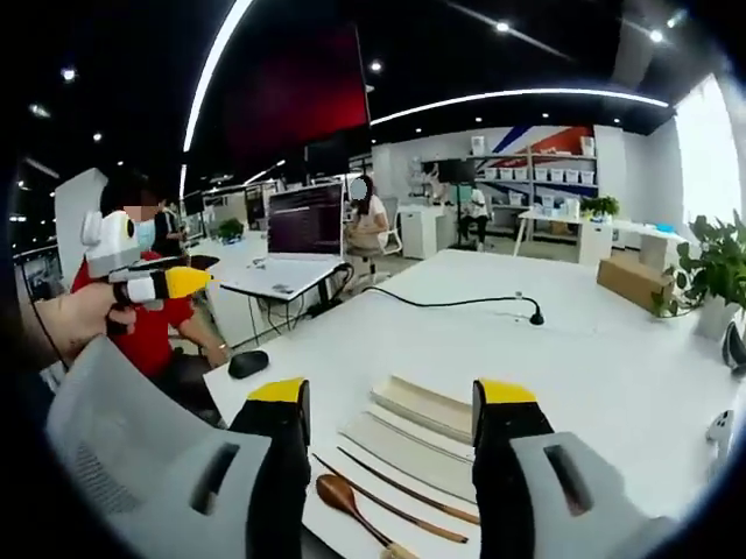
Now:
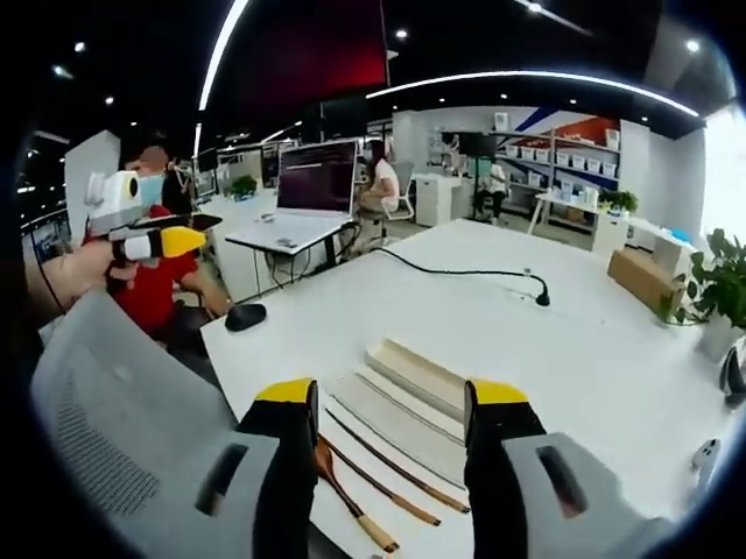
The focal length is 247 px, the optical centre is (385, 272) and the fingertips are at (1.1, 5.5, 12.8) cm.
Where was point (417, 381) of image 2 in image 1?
[426, 412]
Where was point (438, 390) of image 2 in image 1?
[447, 419]
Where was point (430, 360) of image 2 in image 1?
[436, 392]
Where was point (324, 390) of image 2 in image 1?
[335, 429]
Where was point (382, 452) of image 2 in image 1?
[400, 482]
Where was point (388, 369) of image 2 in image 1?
[396, 405]
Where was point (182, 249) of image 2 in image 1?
[188, 290]
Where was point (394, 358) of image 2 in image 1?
[401, 393]
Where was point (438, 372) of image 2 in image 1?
[446, 402]
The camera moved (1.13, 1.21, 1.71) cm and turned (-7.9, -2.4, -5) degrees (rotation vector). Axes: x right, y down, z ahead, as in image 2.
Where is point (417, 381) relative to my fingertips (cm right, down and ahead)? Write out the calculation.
In image 1: (426, 412)
Lens distortion: too large to triangulate
Depth ≈ 33.0 cm
Right of the camera ≈ 4.7 cm
Down from the camera ≈ 15.7 cm
From the fingertips = (right, down, depth) - fingertips = (4.7, 15.7, 33.0) - (1.1, 5.5, 12.8) = (3.6, 10.2, 20.2) cm
Between the fingers? no
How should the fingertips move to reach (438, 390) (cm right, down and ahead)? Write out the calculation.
In image 1: (447, 419)
Lens distortion: too large to triangulate
Depth ≈ 31.0 cm
Right of the camera ≈ 7.4 cm
Down from the camera ≈ 16.4 cm
From the fingertips = (right, down, depth) - fingertips = (7.4, 16.4, 31.0) - (1.1, 5.5, 12.8) = (6.3, 10.9, 18.2) cm
Between the fingers? no
